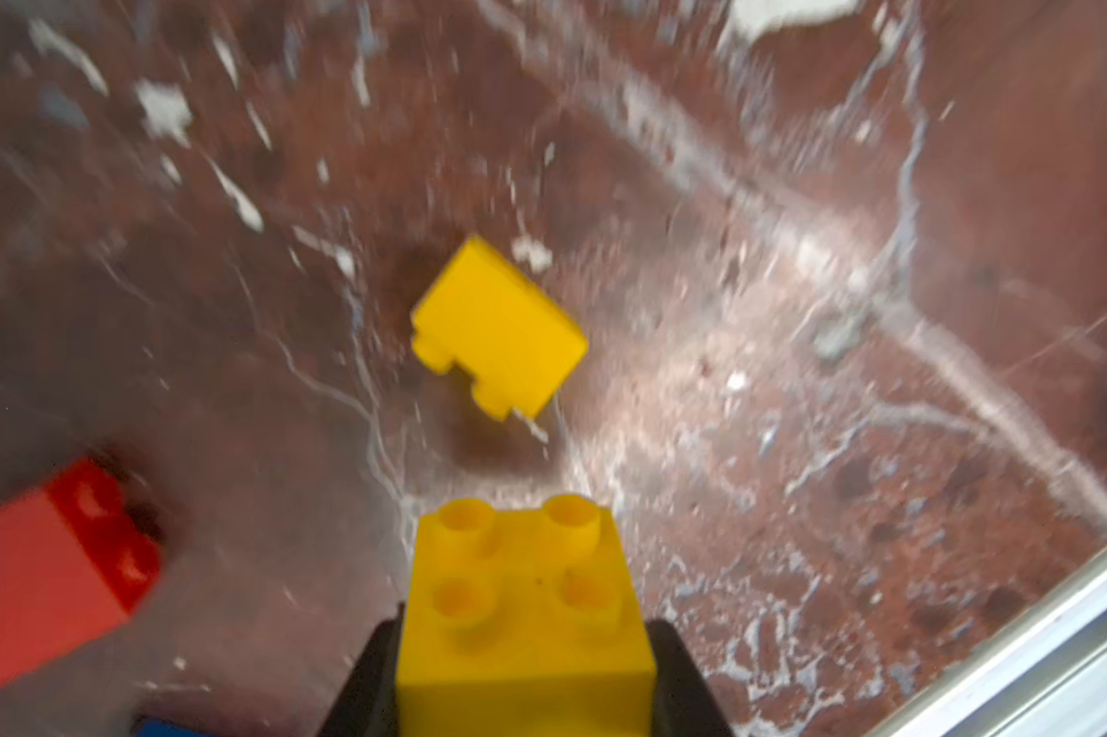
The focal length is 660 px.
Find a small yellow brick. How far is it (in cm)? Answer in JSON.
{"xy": [524, 651], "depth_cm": 8.1}
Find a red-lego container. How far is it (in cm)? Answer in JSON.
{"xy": [38, 578], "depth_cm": 13.6}
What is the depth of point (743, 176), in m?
0.14
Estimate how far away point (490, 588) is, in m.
0.09
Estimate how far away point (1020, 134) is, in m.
0.15
